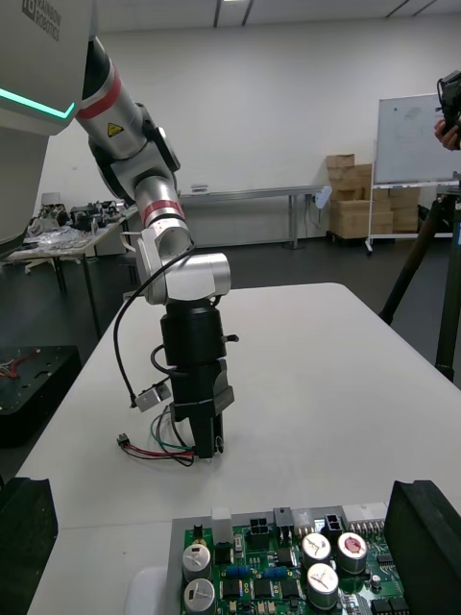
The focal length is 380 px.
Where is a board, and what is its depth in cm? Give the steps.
Position in the image: (405, 141)
Endpoints: (414, 96), (417, 181)
Size in the image = sqrt((417 - 414)^2 + (181 - 96)^2) = 85 px
Actual size ≈ 91.7 cm
Depth = focal length * actual size / size in the image = 380 * 91.7 / 85 = 410.0 cm
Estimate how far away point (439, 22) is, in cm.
469.4
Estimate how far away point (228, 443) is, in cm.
56.1
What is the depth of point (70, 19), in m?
0.29
